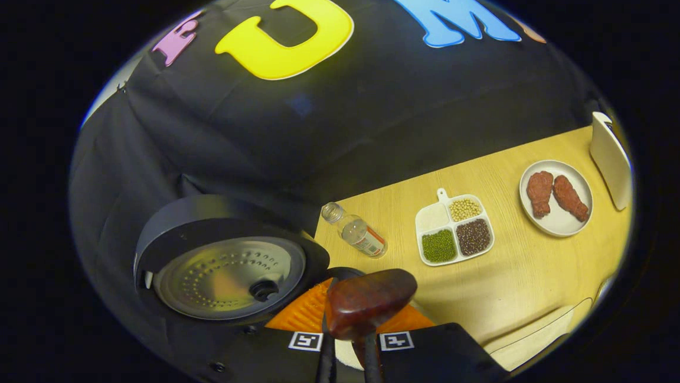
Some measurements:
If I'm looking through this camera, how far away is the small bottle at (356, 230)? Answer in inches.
14.5
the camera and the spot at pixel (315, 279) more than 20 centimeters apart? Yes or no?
yes
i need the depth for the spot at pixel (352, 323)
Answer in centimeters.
6.1
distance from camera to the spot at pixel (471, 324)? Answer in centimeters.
18.8
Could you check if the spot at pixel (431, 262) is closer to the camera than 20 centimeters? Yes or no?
no
